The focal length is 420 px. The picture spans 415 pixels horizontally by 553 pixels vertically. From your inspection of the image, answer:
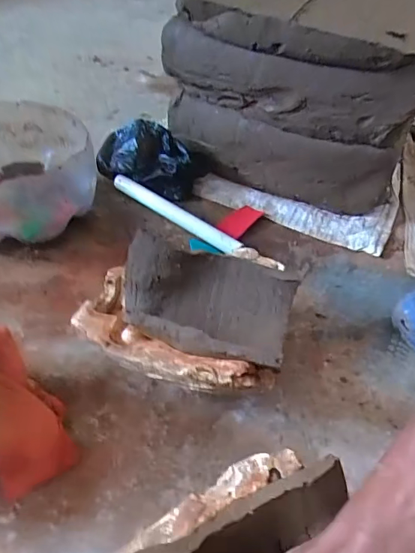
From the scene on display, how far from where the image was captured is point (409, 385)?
20.17 inches

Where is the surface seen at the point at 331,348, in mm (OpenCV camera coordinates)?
(161, 93, 545)

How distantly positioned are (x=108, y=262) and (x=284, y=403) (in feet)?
1.04

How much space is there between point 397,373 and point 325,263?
0.20 meters

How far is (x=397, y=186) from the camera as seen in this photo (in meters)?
0.84

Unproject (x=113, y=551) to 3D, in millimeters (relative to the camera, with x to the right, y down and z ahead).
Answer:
(-82, 240, 369)

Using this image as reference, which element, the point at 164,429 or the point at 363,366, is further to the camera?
the point at 363,366

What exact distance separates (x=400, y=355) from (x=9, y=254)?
1.801ft

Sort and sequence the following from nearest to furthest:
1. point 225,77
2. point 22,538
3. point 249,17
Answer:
point 22,538, point 249,17, point 225,77

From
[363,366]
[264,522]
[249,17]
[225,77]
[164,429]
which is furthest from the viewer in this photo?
[225,77]

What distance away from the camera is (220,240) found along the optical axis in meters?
0.64

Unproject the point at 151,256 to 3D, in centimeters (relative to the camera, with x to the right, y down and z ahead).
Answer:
(-6.5, -2.3, 49.1)

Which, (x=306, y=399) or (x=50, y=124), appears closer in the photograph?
(x=306, y=399)

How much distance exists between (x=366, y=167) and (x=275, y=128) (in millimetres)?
156

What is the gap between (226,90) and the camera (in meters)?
0.68

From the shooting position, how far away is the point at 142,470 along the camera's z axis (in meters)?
0.42

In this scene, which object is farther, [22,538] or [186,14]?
[186,14]

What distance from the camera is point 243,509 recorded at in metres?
0.33

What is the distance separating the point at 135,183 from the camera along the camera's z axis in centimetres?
72.5

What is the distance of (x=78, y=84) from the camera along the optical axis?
110.2 cm

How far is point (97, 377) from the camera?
0.48m

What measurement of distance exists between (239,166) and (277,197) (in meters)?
0.09

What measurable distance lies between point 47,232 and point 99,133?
484 millimetres
